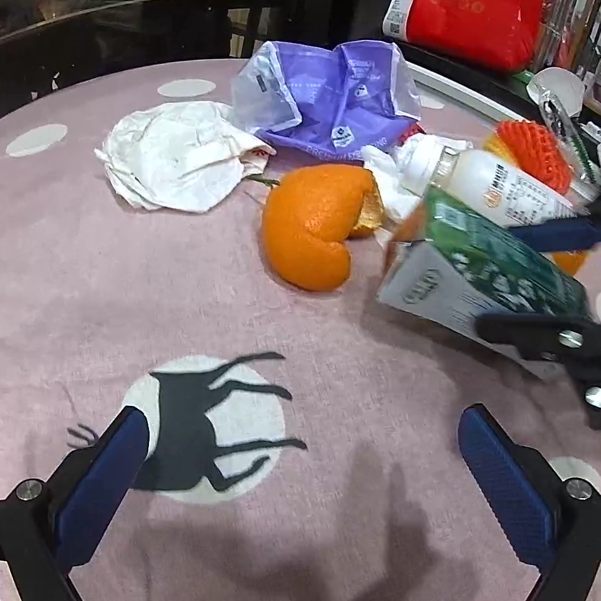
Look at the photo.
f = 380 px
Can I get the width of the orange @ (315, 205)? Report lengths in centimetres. My estimate is 5.0 cm.
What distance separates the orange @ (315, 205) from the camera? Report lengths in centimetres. Estimated at 19.4 cm.
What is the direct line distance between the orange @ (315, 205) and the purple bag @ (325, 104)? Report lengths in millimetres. Approximately 117 mm.
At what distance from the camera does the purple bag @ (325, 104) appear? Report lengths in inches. 10.2 in.
